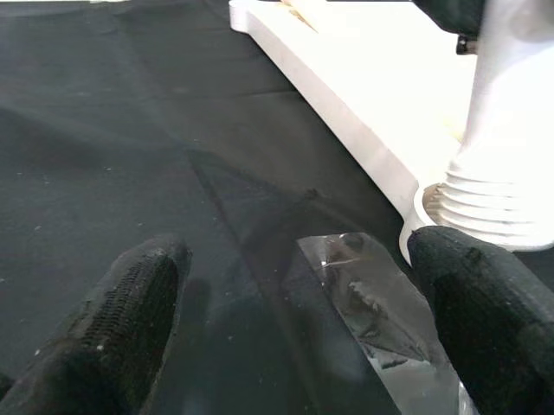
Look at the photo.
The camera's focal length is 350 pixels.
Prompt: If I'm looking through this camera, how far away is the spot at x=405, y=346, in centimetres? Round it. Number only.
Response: 16

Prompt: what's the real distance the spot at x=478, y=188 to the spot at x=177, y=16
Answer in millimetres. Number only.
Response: 459

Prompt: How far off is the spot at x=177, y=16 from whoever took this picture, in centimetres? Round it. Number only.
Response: 48

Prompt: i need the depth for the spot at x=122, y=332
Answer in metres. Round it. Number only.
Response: 0.06

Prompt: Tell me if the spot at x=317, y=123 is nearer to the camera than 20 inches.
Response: yes

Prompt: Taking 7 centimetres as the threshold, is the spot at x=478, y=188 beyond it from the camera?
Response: yes

